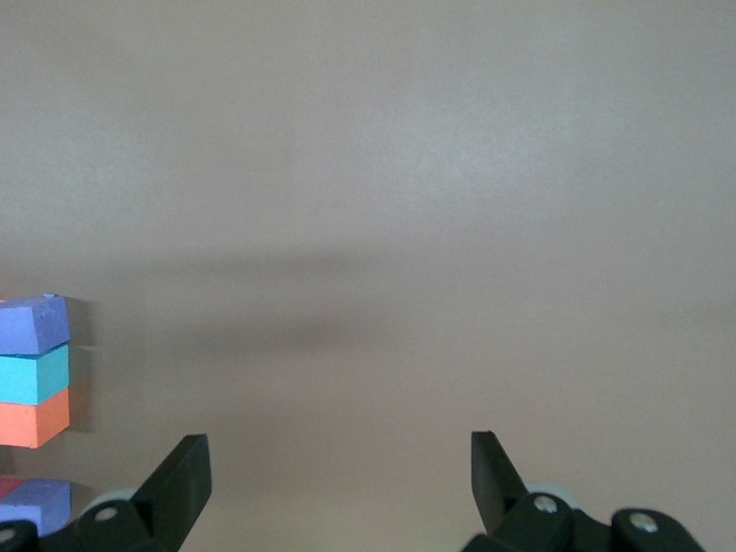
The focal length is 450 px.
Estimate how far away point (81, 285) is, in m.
0.587
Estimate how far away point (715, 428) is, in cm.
59.1
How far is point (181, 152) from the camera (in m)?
0.552
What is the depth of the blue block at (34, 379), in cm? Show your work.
Actual size ≈ 6.3 cm
Edges: (34, 355), (34, 404)
Apparent size = 404 − 355 = 49 px
Distance = focal length × actual size ÷ apparent size = 450 × 6.3 ÷ 49 = 57.9 cm
